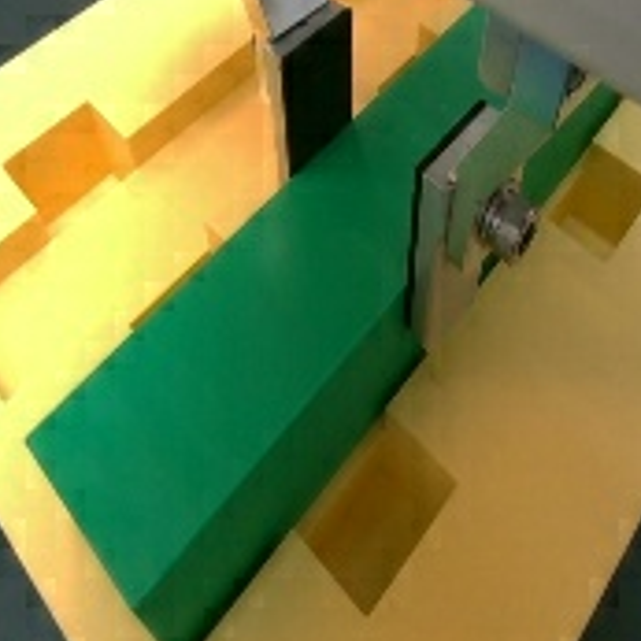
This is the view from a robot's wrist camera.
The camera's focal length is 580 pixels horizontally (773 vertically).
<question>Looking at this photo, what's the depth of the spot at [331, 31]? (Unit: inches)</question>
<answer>5.3 inches</answer>
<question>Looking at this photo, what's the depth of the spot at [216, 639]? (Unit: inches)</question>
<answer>4.8 inches</answer>
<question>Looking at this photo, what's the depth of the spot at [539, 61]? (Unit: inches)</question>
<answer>4.0 inches</answer>
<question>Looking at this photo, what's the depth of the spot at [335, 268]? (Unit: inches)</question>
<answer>5.1 inches</answer>
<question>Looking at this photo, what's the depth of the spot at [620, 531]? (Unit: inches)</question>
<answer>5.0 inches</answer>
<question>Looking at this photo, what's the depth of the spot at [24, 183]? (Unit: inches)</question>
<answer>7.9 inches</answer>
